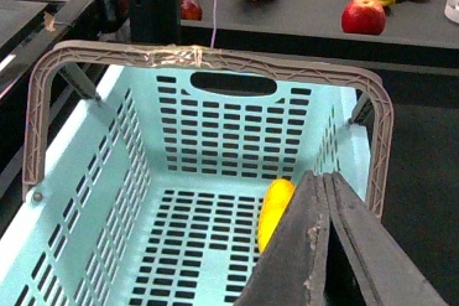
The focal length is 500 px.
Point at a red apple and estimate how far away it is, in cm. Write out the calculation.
Position in the image: (361, 16)
Edges: (342, 16), (385, 16)
Apparent size = 385 - 342 = 43 px
Real size ≈ 9.4 cm
Distance = focal length × real size / apparent size = 500 × 9.4 / 43 = 109.3 cm
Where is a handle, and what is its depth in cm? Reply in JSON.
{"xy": [69, 51], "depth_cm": 38.7}
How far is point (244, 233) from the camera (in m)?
0.63
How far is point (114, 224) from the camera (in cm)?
54.5
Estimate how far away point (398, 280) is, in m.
0.07
